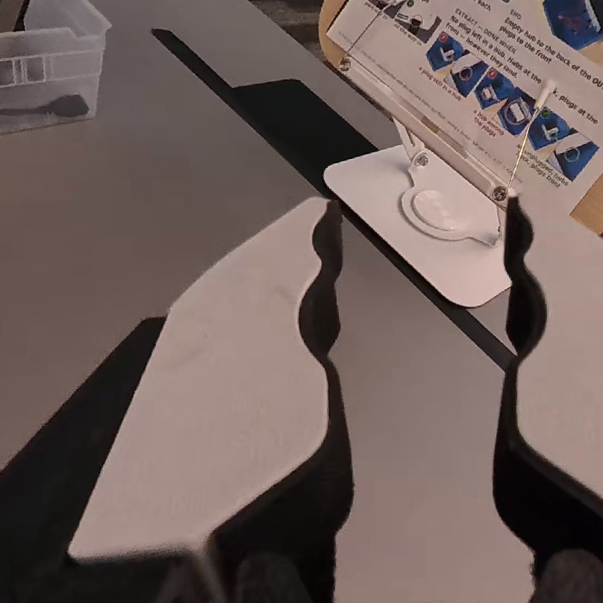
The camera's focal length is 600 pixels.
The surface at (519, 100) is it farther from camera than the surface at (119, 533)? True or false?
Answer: true
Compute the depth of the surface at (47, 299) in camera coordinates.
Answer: 482 mm
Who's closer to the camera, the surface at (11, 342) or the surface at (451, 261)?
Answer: the surface at (11, 342)
